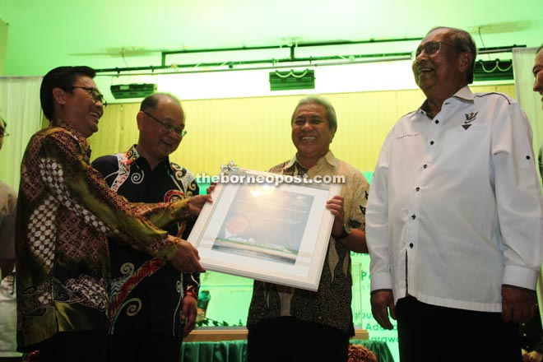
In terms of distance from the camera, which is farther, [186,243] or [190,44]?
[190,44]

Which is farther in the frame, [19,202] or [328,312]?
[328,312]

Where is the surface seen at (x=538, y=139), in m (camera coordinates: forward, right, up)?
(4.42, 2.45, 0.38)

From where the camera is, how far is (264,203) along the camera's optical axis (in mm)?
2262

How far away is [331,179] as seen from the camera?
2.41 meters

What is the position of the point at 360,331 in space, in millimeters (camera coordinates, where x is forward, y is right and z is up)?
(3889, 722, -1222)

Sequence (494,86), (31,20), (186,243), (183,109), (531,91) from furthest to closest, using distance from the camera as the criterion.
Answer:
(494,86) > (31,20) > (531,91) > (183,109) > (186,243)

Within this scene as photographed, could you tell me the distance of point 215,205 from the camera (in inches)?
89.3

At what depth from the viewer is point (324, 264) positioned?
232cm

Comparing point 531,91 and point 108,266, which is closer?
point 108,266

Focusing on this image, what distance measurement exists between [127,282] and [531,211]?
5.47ft

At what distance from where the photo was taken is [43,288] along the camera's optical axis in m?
1.72

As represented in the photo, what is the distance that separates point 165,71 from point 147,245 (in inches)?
257

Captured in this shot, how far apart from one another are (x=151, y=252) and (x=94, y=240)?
249 mm

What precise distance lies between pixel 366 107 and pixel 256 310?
22.4 feet

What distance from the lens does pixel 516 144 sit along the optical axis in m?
1.79

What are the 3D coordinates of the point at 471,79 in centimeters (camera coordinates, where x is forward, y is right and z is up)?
(217, 90, 46)

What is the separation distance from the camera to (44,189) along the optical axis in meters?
1.84

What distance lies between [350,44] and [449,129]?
19.9 feet

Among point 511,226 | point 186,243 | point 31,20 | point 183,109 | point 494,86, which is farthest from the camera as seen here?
point 494,86

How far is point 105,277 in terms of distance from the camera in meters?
1.86

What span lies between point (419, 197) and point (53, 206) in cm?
141

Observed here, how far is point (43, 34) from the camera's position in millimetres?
7266
